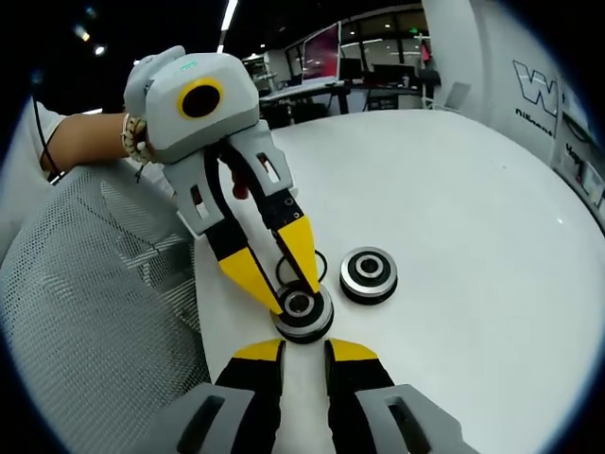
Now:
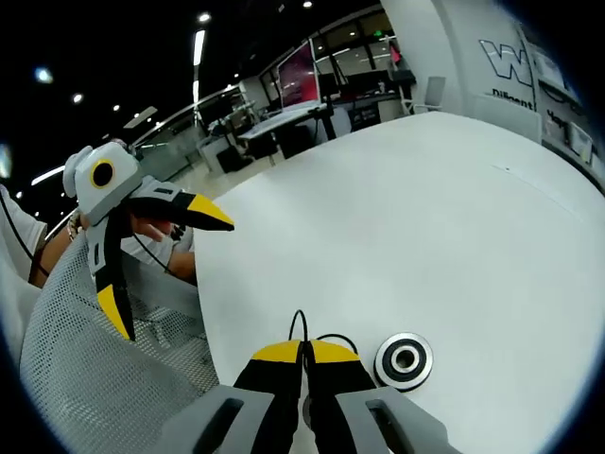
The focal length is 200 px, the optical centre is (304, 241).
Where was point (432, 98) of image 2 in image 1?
[453, 102]
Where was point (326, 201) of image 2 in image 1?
[326, 158]
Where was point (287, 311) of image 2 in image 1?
hidden
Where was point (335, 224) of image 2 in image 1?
[329, 174]
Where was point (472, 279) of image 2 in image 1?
[447, 234]
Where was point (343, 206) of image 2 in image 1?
[340, 163]
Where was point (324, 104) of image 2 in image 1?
[342, 81]
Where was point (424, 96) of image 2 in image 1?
[446, 99]
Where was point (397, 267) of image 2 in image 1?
[378, 210]
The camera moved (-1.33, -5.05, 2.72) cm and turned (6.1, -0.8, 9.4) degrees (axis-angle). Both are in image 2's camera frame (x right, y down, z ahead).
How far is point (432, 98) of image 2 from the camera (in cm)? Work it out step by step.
Match in image 1: (453, 102)
Lens distortion: too large to triangulate
Estimated depth ≈ 131.0 cm
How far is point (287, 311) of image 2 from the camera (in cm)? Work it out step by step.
Match in image 1: hidden, so can't triangulate
Estimated depth ≈ 18.2 cm
